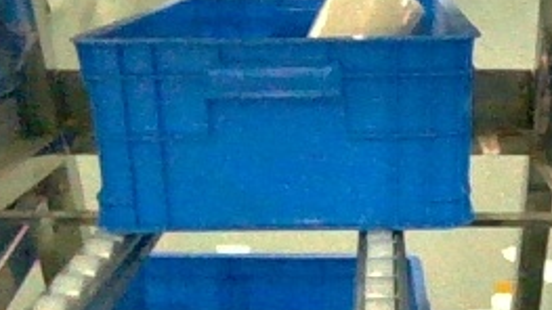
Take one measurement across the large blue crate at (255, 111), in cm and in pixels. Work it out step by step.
Real span ≈ 29.8 cm
Edges: (96, 114), (472, 109)
Span in pixels = √((472 - 96)² + (114 - 109)²) = 376 px
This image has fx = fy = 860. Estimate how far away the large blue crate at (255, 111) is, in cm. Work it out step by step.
Depth = focal length · real span / span in pixels = 860 · 29.8 / 376 = 68.2 cm
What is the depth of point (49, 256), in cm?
120.6
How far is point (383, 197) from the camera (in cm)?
70.2
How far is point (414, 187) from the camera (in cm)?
70.0
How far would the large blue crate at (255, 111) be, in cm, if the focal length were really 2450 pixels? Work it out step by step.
Depth = focal length · real span / span in pixels = 2450 · 29.8 / 376 = 194.2 cm
